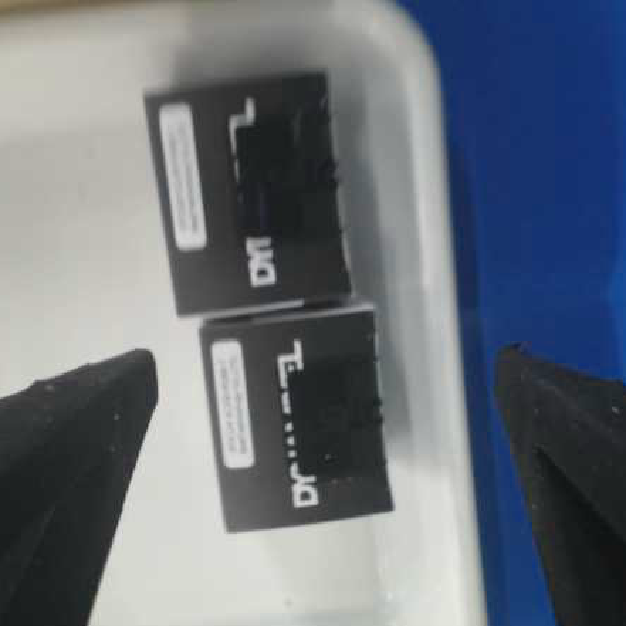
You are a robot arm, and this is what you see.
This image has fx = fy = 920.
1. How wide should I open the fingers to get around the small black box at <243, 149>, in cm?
4.5 centimeters
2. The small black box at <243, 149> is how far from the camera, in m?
0.238 meters
